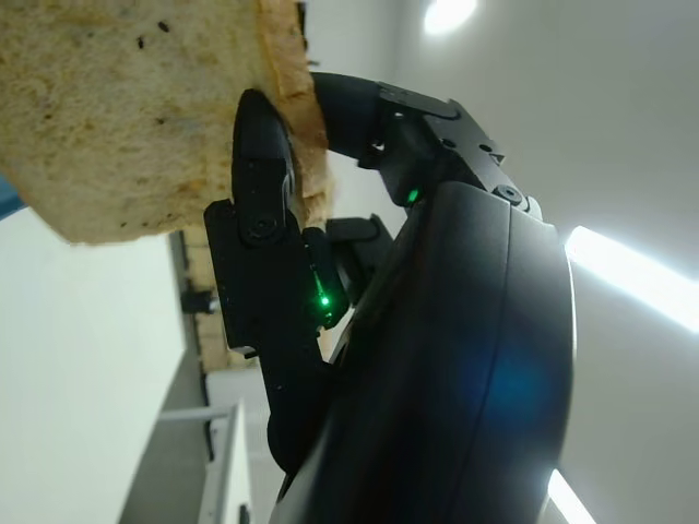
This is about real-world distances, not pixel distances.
Operator: I'm wondering how far the point at (x=310, y=359) is from the point at (x=76, y=441).
Robot: Straight line: 38.8cm.
Operator: Estimate how far from the lens the point at (x=115, y=489) is.
Robot: 38.8cm, roughly.
Operator: So how far away from us is the point at (x=24, y=391) in this picture?
Robot: It's 25.3cm away.
Operator: How much distance separates the camera from the point at (x=199, y=338)?
Robot: About 344.7cm from the camera.
Operator: 43cm: is the point at (x=46, y=362) farther than that from the camera?
Robot: No
Operator: From the camera's point of view, is the point at (x=310, y=359) or the point at (x=144, y=345) farther away?
Robot: The point at (x=144, y=345).
